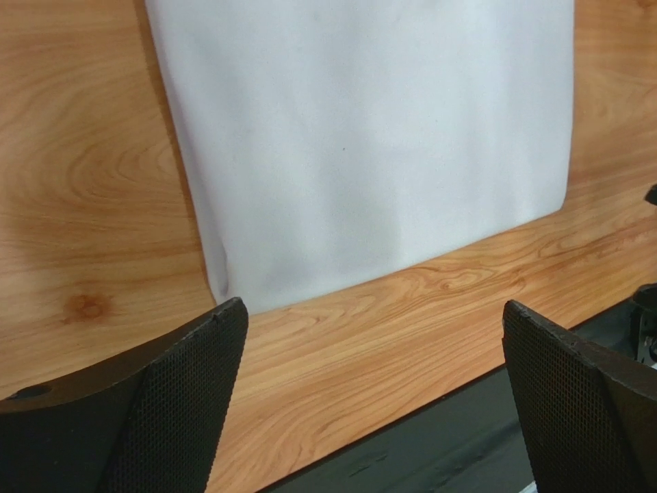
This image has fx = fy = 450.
Depth check: is the spot at pixel (323, 294) in front of the spot at pixel (597, 29) from the camera's point of view?
Answer: Yes
Compute the norm of the vector from the spot at pixel (556, 352) to the spot at pixel (78, 183).
Answer: 16.7 cm
How much more remote from the camera is the spot at pixel (78, 183) than the spot at pixel (556, 352)?
Answer: 7.4 cm
please estimate depth for the spot at pixel (295, 183)
Answer: 20.4 cm
Tell me: the spot at pixel (612, 25) or the spot at pixel (293, 448), which is nearer the camera?
Answer: The spot at pixel (293, 448)
Estimate how far the spot at pixel (323, 294) lies from the spot at pixel (293, 448) in the physical scene.
Answer: 8.6 cm
